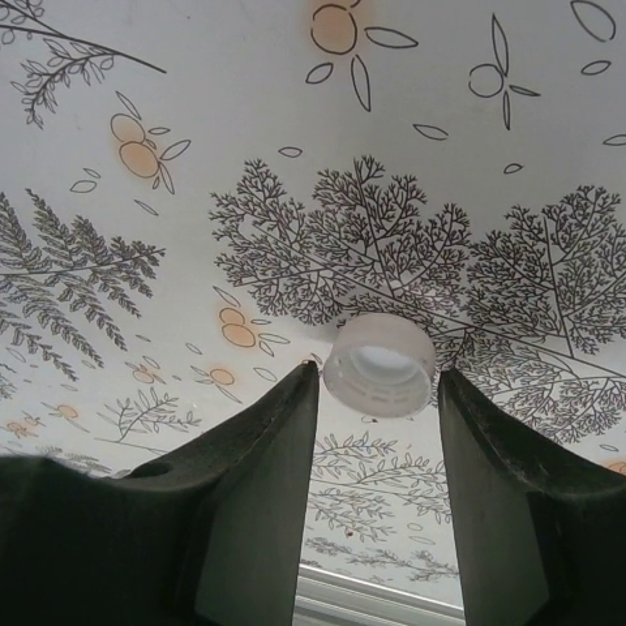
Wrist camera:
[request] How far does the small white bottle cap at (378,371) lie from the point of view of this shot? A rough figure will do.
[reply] Approximately 6 in.
